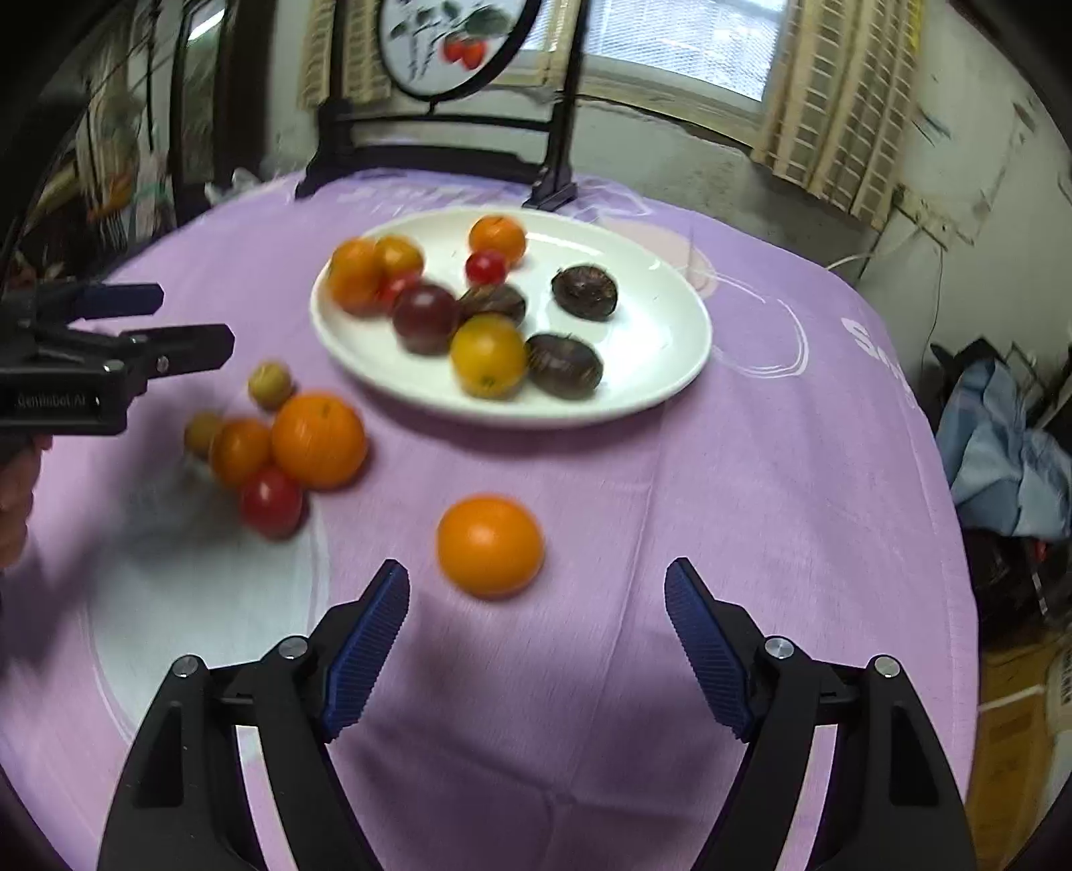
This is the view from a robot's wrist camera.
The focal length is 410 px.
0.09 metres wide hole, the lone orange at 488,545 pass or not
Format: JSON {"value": true}
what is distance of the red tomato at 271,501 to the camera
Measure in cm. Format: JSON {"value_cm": 13.8}
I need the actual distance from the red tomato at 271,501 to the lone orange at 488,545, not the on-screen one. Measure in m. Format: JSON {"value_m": 0.090}
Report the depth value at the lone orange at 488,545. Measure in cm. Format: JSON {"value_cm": 13.5}
